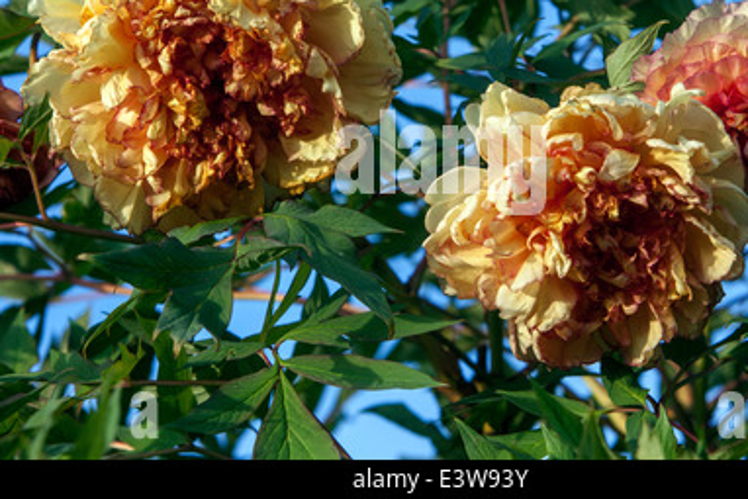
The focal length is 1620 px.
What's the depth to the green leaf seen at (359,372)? 709 mm
